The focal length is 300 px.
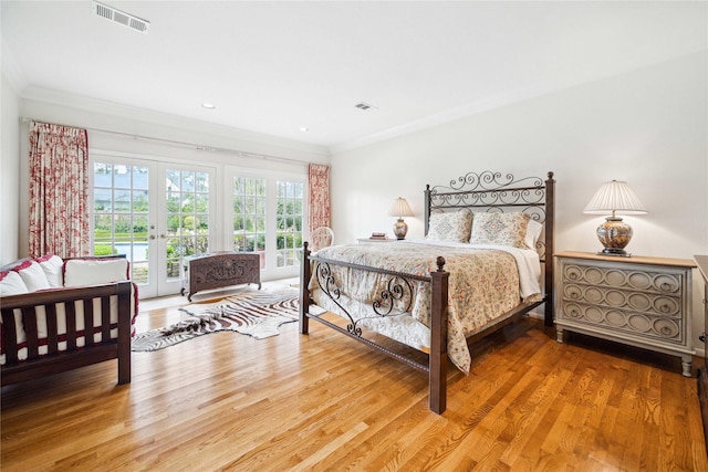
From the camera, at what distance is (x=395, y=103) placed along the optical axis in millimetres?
3719

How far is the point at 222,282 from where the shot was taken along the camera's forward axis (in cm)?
420

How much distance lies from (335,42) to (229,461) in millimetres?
2851

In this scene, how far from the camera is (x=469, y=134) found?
3.84 metres

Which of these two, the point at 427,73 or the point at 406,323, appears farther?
the point at 427,73

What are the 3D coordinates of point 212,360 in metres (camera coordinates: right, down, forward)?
(-1.08, 0.96, 2.31)

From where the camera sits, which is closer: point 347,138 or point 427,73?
point 427,73

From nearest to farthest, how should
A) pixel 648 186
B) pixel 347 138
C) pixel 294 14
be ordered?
pixel 294 14, pixel 648 186, pixel 347 138

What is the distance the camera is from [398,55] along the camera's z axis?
8.70 ft

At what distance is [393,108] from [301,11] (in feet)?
6.54

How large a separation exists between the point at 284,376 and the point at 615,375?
2.31 metres

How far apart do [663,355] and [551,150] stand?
2057mm

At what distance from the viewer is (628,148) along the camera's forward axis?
2.72m

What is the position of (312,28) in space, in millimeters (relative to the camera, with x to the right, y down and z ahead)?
(-315, -1580, 2291)

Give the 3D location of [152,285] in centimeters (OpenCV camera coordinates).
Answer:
(-277, 68, 414)

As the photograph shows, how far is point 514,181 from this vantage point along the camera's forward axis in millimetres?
3457

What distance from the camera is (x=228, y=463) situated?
134 cm

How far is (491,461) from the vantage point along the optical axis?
1357 millimetres

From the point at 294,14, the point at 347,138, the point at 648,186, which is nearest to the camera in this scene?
the point at 294,14

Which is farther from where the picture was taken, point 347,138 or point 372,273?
point 347,138

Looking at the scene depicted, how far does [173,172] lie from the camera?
430cm

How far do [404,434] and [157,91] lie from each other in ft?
13.3

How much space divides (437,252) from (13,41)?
151 inches
